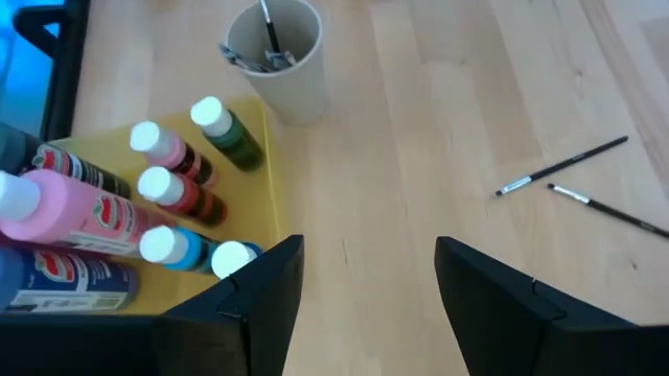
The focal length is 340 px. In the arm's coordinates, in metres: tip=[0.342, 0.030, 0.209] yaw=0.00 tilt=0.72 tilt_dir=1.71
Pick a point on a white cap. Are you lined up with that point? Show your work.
White cap: pixel (159, 183)
Spot straight below the gripper: (377, 294)
Gap right in the picture: about -0.163 m
Gap up in the picture: about 0.077 m
Picture right, in the arm's axes = (cos(yaw), sin(yaw)) = (cos(0.00), sin(0.00)) = (1.000, 0.000)
Picture up, in the arm's axes = (-sin(yaw), cos(yaw)) = (0.000, 1.000)
Move = gap right * picture right + gap up * picture up = -0.163 * (1.000, 0.000) + 0.077 * (0.000, 1.000) = (-0.163, 0.077) m
New position = tip + move = (0.342, 0.030) + (-0.163, 0.077) = (0.179, 0.107) m
Length of the move = sqrt((-0.163)^2 + 0.077^2) = 0.180 m
Lined up (within 0.02 m)? 0.180 >= 0.02, so no
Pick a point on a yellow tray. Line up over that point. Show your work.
Yellow tray: pixel (247, 191)
Spot straight below the gripper: (377, 294)
Gap right in the picture: about -0.134 m
Gap up in the picture: about 0.106 m
Picture right, in the arm's axes = (cos(yaw), sin(yaw)) = (cos(0.00), sin(0.00)) = (1.000, 0.000)
Picture up, in the arm's axes = (-sin(yaw), cos(yaw)) = (0.000, 1.000)
Move = gap right * picture right + gap up * picture up = -0.134 * (1.000, 0.000) + 0.106 * (0.000, 1.000) = (-0.134, 0.106) m
New position = tip + move = (0.342, 0.030) + (-0.134, 0.106) = (0.208, 0.136) m
Length of the move = sqrt((-0.134)^2 + 0.106^2) = 0.171 m
Already lined up (within 0.02 m)? 0.171 >= 0.02, so no
